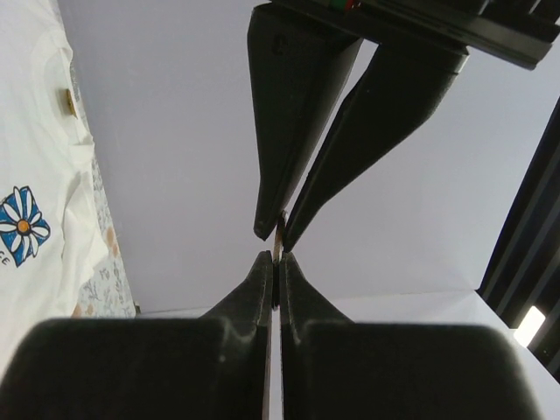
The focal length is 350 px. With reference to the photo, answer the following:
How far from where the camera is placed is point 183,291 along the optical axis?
878 mm

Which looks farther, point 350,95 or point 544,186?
point 544,186

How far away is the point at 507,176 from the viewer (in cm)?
82.4

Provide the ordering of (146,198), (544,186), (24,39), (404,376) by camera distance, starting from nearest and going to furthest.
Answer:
(404,376) → (24,39) → (146,198) → (544,186)

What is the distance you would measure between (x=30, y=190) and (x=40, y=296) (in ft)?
0.42

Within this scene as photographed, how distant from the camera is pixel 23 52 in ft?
1.33

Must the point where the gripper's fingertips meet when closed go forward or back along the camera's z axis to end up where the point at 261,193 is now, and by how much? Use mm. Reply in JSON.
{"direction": "back", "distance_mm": 24}

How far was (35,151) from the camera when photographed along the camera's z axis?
0.42m

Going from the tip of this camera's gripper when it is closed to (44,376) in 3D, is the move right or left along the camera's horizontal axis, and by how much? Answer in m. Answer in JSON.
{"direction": "left", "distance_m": 0.020}

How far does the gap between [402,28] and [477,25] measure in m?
0.02

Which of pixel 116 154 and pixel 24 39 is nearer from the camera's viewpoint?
pixel 24 39

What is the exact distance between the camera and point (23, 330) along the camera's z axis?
0.37m

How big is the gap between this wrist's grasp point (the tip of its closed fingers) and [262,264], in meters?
0.03

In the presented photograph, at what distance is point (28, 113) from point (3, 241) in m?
0.16

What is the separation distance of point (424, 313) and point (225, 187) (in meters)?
0.64

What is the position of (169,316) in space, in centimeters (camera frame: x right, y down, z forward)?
(-28.9, 26.7, 89.2)

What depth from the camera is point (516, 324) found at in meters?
2.36

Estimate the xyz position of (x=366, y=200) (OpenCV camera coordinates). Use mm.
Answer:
(201, -31, 807)

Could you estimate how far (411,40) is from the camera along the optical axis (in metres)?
0.08

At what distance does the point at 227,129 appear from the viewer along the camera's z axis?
67.6 cm

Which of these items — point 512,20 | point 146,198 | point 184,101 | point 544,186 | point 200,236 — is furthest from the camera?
point 544,186

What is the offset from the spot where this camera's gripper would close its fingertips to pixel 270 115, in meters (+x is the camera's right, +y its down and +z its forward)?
(-0.002, -0.050, -0.042)

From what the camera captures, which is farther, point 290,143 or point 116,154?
point 116,154

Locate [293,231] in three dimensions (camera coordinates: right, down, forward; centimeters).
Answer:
(0.5, 0.7, 13.0)

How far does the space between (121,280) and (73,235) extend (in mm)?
283

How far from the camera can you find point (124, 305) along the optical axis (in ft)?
2.50
